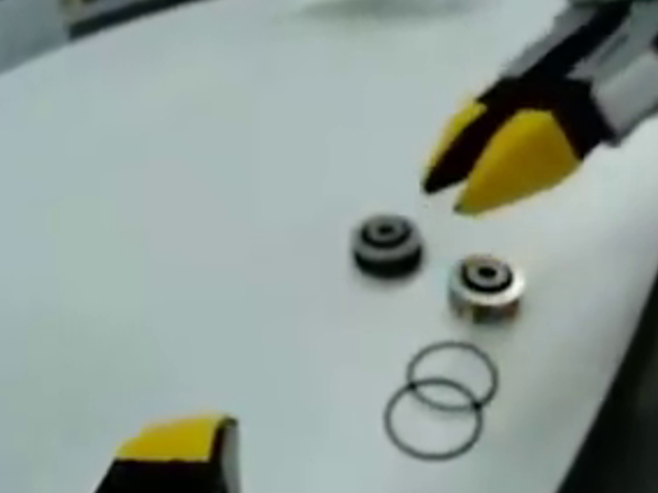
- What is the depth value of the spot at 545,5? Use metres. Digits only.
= 0.896
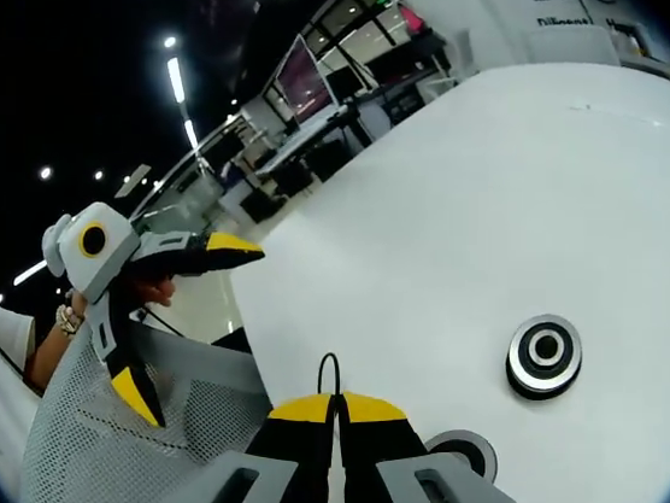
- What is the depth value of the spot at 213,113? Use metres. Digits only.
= 4.157
